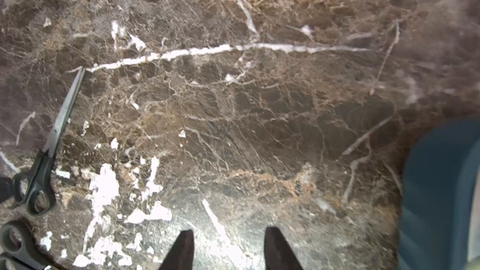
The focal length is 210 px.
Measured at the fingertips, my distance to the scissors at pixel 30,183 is 23.5cm.
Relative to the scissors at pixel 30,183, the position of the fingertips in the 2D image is lower.
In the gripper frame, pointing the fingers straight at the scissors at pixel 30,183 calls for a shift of 20.1cm to the left and 6.3cm down.
